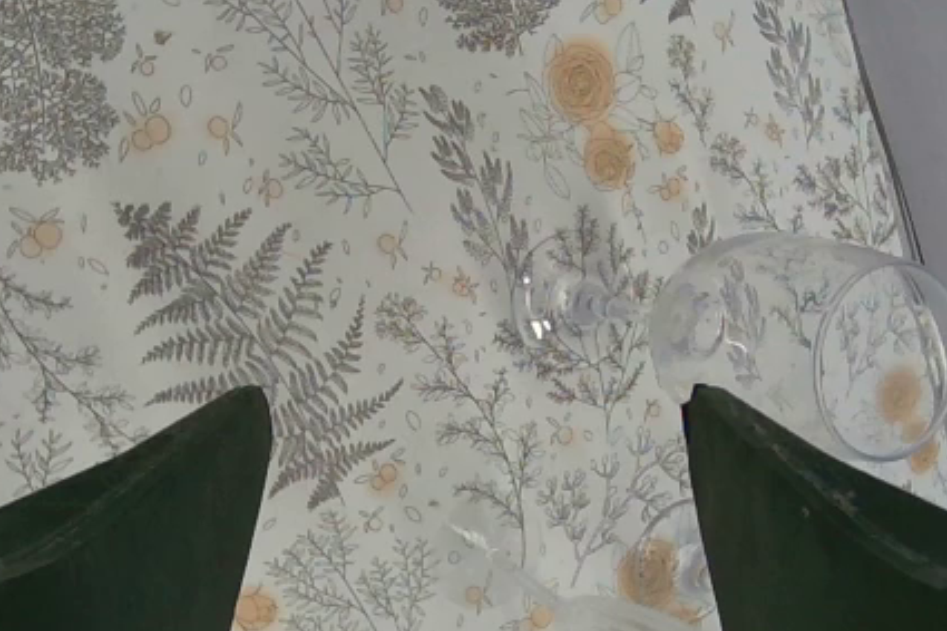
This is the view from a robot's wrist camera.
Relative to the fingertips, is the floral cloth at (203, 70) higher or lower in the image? Higher.
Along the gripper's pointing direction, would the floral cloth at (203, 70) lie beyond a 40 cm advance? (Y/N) N.
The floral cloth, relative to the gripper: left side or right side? Left.
